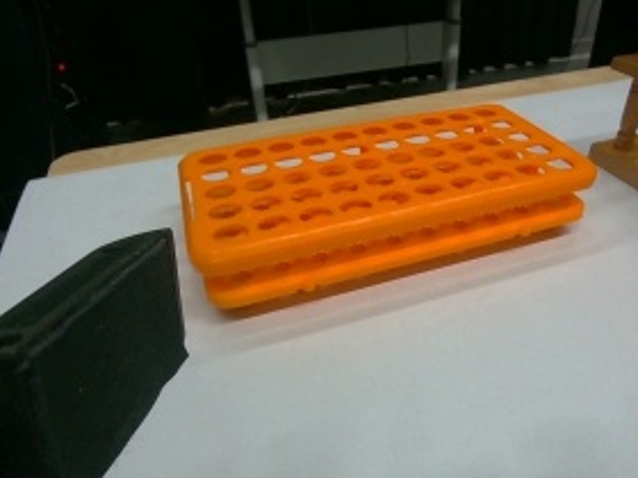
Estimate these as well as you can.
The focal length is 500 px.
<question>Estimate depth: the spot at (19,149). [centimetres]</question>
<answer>137.0</answer>
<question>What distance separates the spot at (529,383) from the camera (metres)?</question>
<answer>0.222</answer>
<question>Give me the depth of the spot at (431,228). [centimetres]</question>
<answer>28.3</answer>
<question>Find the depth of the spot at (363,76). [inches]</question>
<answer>91.2</answer>
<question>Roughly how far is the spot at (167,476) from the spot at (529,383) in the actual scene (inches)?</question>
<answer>6.4</answer>
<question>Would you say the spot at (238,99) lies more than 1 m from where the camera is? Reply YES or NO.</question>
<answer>YES</answer>
